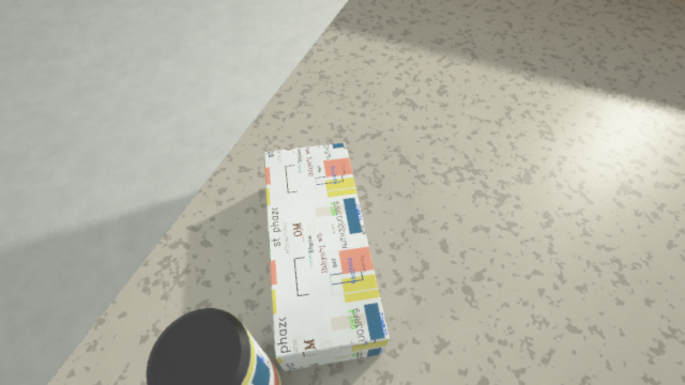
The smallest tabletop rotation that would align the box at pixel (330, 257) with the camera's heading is 10°.
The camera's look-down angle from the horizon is 55°.
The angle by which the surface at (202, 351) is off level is 0°.
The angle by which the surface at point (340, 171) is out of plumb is 90°.
